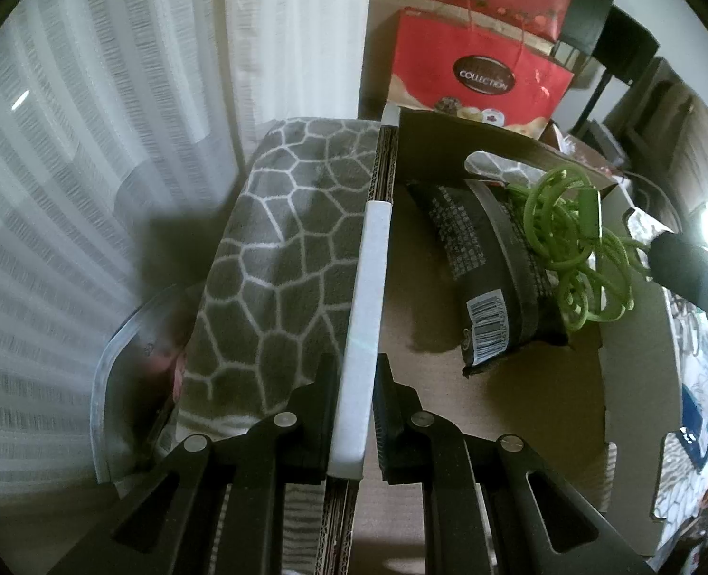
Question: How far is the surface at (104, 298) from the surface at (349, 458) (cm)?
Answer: Straight line: 32.2 cm.

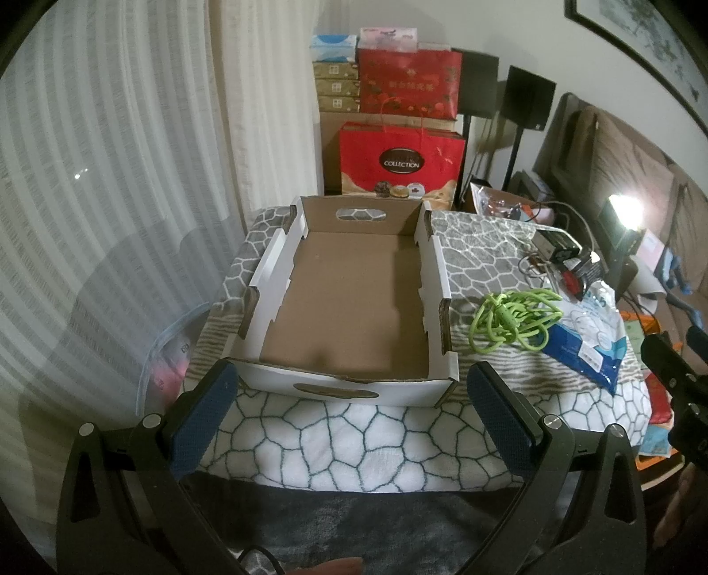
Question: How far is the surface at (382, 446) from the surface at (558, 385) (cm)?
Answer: Straight line: 21.0 cm.

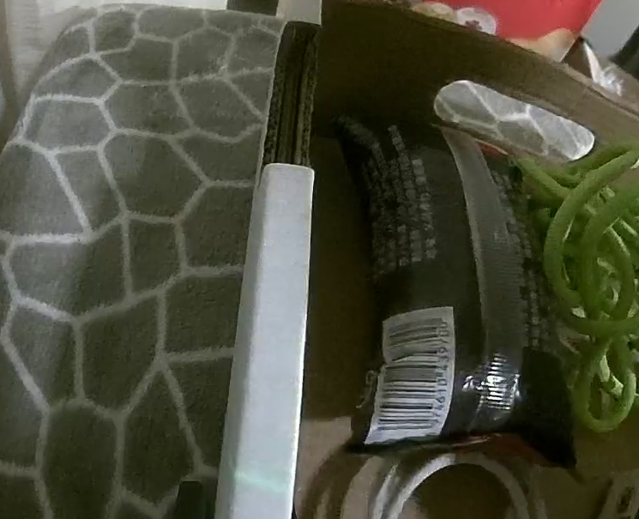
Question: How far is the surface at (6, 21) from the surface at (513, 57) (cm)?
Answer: Straight line: 23.7 cm.

